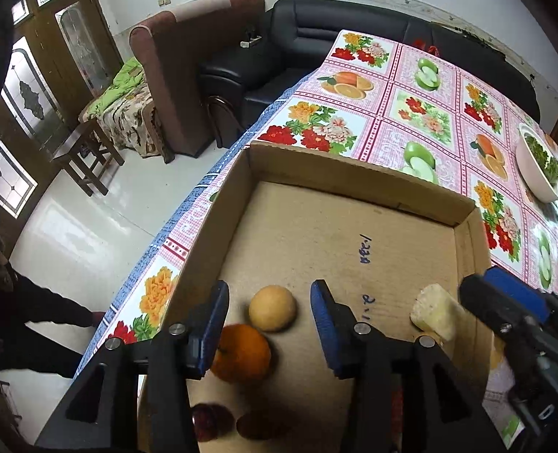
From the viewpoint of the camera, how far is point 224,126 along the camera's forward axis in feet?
3.926

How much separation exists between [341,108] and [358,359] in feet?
0.872

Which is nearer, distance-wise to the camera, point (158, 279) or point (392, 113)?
point (158, 279)

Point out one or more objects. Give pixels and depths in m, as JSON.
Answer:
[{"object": "pale cut fruit chunk", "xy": [436, 313], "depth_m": 0.108}, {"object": "shallow cardboard box", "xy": [354, 167], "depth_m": 0.153}, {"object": "pale yellow round fruit", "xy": [273, 308], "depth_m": 0.119}]

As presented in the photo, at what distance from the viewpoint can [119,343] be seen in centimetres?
6.1

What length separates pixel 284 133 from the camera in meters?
0.225

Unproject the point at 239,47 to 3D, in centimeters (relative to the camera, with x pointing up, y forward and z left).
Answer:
(106.3, 101.0, 21.8)

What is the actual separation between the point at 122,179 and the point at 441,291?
179.6cm

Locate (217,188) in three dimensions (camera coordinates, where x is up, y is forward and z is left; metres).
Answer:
(0.034, 0.195, 0.054)

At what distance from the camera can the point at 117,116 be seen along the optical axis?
1176 mm

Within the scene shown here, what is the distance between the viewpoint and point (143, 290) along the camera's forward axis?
0.151 metres

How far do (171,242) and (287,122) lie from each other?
0.575 feet

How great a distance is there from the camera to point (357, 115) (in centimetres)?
23.6

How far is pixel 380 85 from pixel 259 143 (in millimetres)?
257

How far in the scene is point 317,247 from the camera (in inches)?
6.26

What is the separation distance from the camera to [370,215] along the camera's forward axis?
170 millimetres

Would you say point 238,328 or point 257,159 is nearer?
point 238,328

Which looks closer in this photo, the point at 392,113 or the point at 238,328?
the point at 238,328
